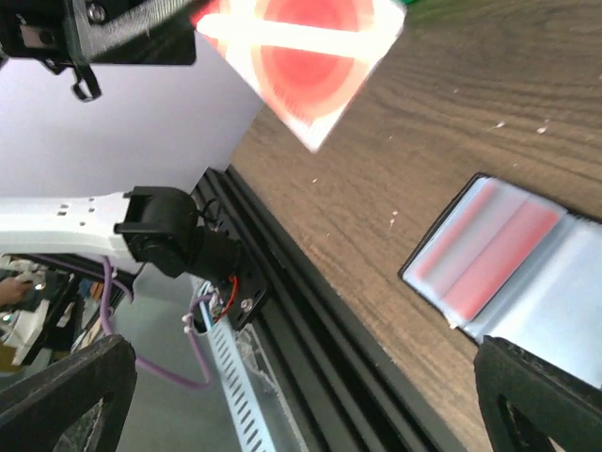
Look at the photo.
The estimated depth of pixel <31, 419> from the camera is 2.4 inches.
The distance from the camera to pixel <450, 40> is 14.8 inches.
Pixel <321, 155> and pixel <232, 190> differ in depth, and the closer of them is pixel <321, 155>.
